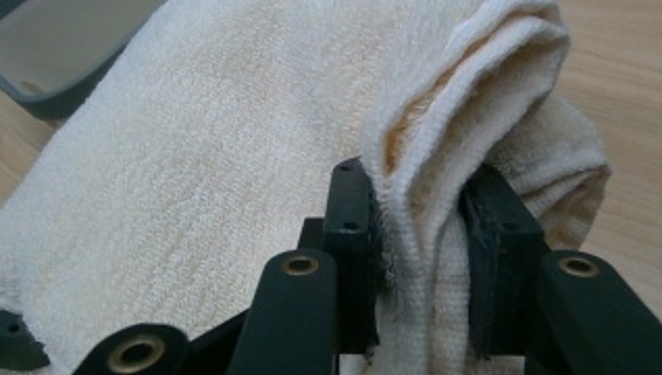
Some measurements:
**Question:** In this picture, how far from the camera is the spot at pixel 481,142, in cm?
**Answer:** Looks like 8.8 cm.

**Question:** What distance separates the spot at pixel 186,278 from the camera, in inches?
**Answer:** 4.6 in or so.

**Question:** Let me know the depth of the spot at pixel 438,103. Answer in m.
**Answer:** 0.085 m, roughly.

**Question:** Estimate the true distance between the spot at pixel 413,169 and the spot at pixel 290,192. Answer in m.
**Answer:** roughly 0.041 m

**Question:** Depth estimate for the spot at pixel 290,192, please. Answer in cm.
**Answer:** About 11.7 cm from the camera.

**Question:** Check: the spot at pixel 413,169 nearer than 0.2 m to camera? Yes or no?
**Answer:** yes

